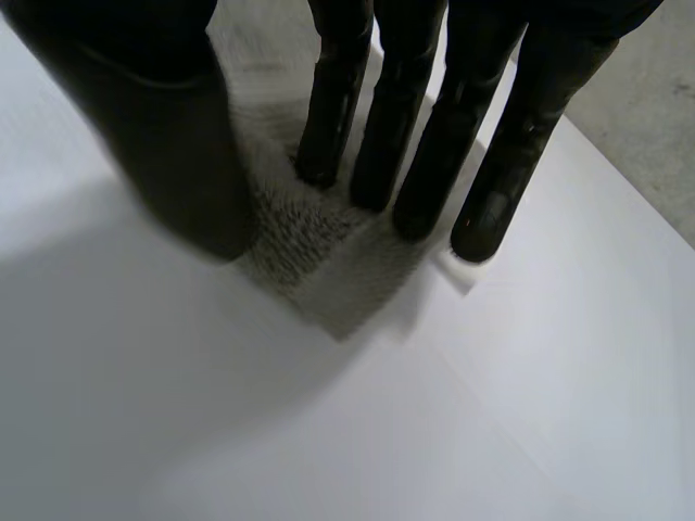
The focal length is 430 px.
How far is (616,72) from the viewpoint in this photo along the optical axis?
1.737 ft

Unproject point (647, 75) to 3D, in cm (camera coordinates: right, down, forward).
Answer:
(36.9, -22.0, 51.4)

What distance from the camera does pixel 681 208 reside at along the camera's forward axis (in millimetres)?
545

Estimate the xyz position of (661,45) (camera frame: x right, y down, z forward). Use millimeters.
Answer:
(373, -248, 497)

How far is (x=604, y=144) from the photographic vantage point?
56.5cm

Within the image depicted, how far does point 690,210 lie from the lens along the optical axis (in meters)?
0.540

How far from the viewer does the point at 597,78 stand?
541mm

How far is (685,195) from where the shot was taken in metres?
0.537

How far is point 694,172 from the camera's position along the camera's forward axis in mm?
525

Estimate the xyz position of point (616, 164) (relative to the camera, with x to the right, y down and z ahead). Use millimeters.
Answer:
(363, -123, 565)

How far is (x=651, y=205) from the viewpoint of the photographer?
0.540m

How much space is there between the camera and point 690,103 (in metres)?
0.502
